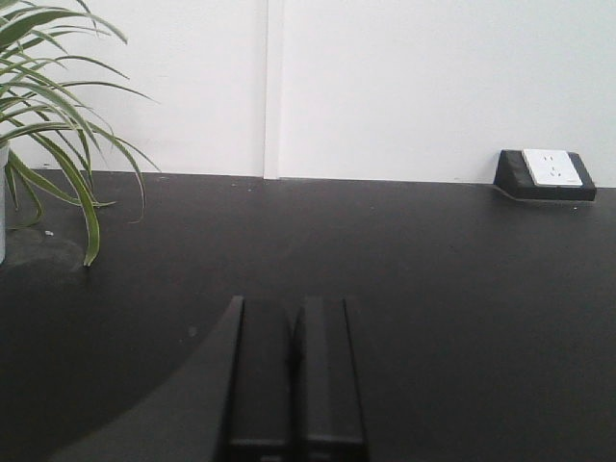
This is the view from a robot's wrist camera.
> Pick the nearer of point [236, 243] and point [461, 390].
Point [461, 390].
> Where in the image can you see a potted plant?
[47, 124]
